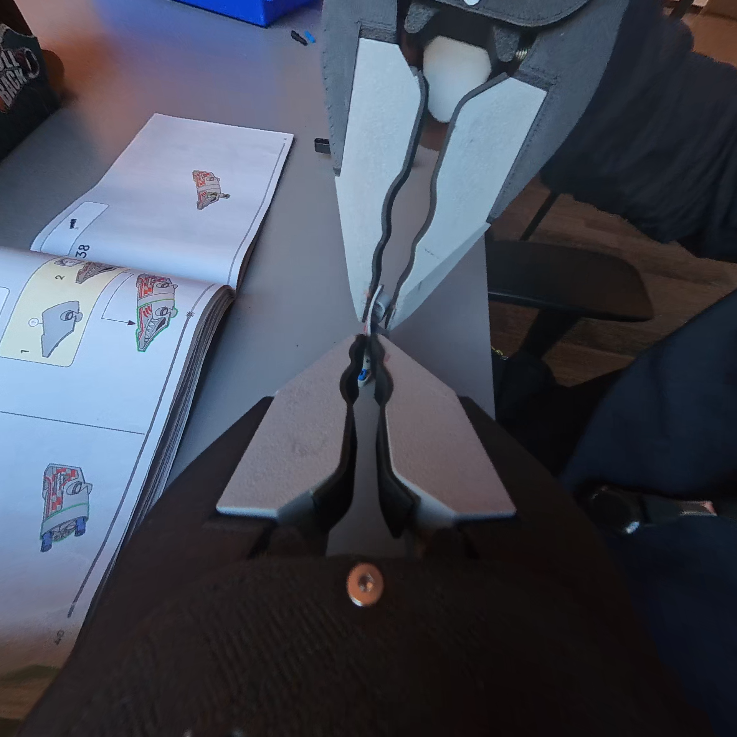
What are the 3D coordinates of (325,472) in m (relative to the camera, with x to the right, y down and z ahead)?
(-0.010, 0.024, 0.072)

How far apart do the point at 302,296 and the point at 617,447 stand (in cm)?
24.6

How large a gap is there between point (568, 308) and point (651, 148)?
14.9 cm

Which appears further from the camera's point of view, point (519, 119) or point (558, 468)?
point (558, 468)

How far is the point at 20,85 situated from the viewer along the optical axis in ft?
0.786

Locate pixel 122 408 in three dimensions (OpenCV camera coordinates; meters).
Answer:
(-0.116, 0.019, 0.147)

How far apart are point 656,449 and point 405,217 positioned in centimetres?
24.6

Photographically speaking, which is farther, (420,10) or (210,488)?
(420,10)

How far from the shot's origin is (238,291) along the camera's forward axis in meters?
0.204

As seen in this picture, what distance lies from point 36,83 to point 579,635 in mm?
449

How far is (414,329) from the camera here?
0.207 metres

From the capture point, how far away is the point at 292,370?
18.2cm

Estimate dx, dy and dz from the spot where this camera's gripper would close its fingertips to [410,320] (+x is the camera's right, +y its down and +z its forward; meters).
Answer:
(0.028, -0.017, 0.057)

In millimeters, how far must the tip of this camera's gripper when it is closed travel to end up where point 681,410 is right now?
212

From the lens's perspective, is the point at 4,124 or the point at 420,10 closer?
the point at 420,10

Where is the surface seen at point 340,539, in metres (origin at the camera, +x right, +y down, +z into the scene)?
(-0.013, 0.080, 0.146)

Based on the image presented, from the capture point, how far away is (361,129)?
11.4 centimetres

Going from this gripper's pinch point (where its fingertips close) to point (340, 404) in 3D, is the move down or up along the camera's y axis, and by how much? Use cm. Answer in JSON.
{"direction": "down", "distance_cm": 2.6}

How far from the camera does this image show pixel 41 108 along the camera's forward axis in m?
0.257

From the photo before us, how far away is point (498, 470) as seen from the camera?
0.073 m

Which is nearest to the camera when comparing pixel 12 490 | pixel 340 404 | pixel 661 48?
pixel 340 404

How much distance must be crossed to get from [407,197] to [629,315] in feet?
0.945

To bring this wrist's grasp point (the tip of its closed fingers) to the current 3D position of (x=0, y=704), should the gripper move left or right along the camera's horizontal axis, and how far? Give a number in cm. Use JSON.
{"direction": "left", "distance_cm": 12.8}

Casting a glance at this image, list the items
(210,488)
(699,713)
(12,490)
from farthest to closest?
(699,713) > (12,490) > (210,488)

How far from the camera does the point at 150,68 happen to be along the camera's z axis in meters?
0.321

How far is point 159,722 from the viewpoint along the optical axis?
3.7 cm

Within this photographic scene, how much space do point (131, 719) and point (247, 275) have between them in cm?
21.1
